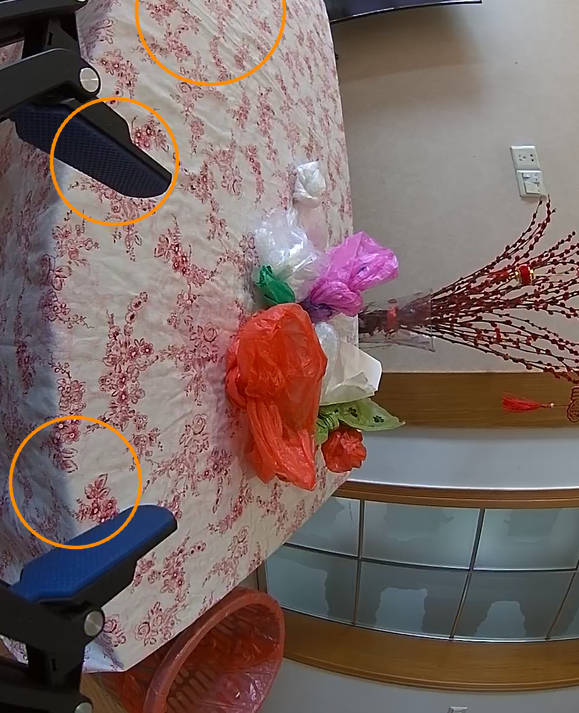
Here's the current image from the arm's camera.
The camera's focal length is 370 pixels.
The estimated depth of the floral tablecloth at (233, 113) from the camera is 13.2 inches.
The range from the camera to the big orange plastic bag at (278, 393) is 13.1 inches.
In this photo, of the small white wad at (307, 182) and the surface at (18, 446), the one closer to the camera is the surface at (18, 446).
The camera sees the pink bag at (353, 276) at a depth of 16.9 inches.
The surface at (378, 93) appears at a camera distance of 40.7 inches.
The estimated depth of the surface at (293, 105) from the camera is 18.6 inches.
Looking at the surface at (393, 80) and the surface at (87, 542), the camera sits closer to the surface at (87, 542).
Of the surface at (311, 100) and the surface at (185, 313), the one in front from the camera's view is the surface at (185, 313).
